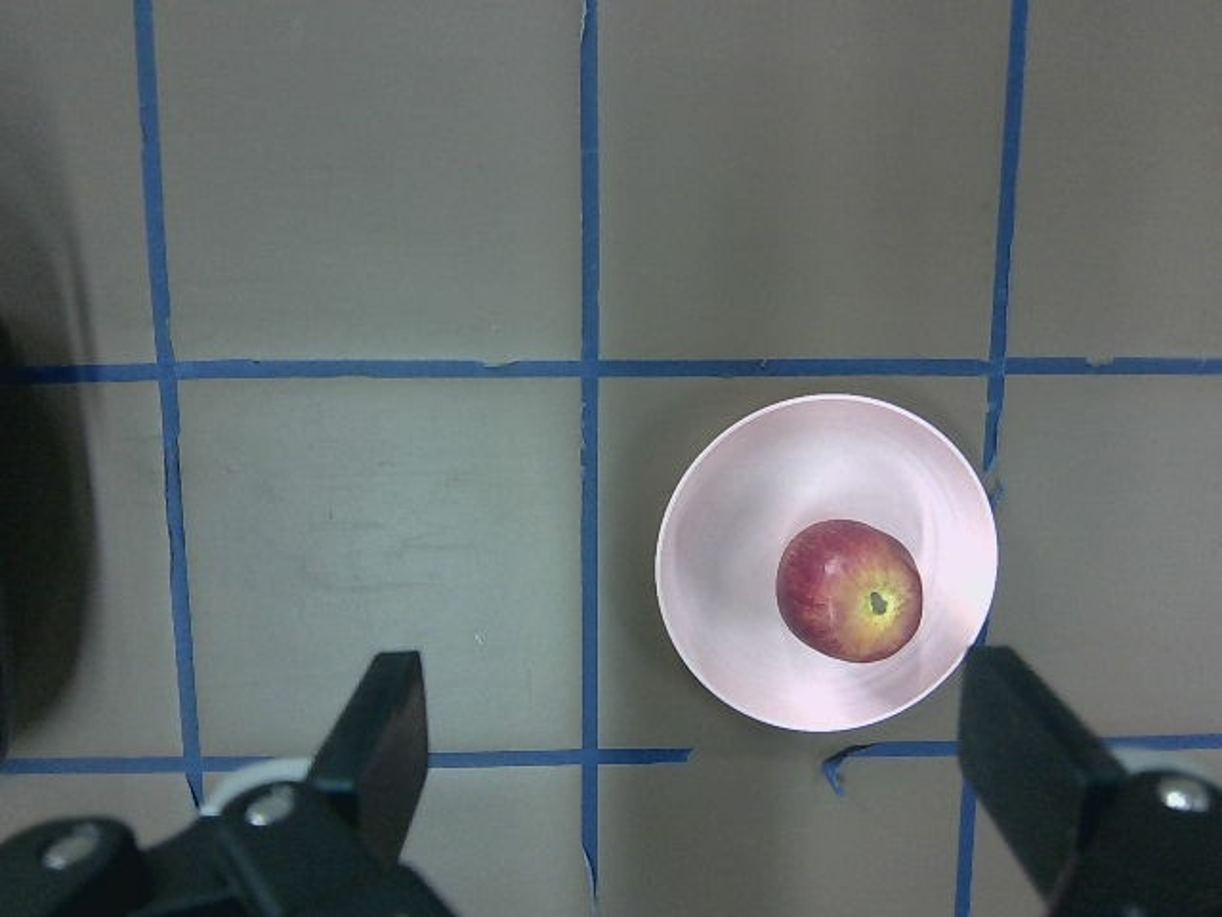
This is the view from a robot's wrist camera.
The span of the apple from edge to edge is 76 mm.
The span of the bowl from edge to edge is 195 mm.
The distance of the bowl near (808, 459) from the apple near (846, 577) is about 82 mm.
